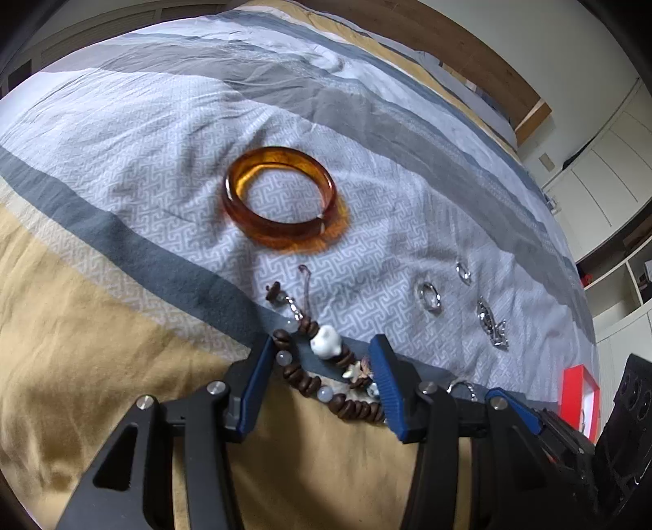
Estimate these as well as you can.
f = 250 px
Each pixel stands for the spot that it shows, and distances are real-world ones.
Prompt: Between the spot at (132, 184) and the spot at (415, 105), how far is it?
Response: 55.4 centimetres.

Prompt: Let me know the depth of the spot at (458, 359).
Response: 14.9 centimetres.

Prompt: what depth is the spot at (316, 415) at
Response: 10.2 centimetres.

Prompt: Order the spot at (415, 105) and the spot at (493, 243) by distance to the camera: which is closest?
Response: The spot at (493, 243).

Prompt: Range to the spot at (538, 259)?
Response: 31.3 centimetres.

Prompt: What is the depth value of the spot at (443, 301)?
Response: 16.6 centimetres.

Prompt: Using depth, how far is the spot at (443, 301) from the spot at (538, 259)?
Response: 32.3 centimetres.

